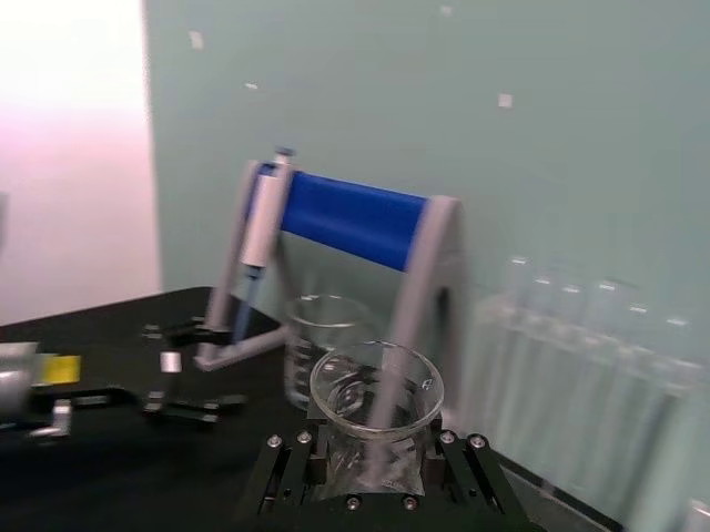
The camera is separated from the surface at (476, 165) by 44.1 centimeters.
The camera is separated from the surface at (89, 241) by 95.9 centimeters.
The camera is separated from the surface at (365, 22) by 50.8 centimeters.
